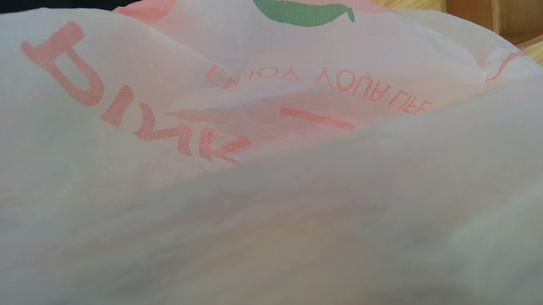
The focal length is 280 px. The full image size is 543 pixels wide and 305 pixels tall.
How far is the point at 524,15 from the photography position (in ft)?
1.045

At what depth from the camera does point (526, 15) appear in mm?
317
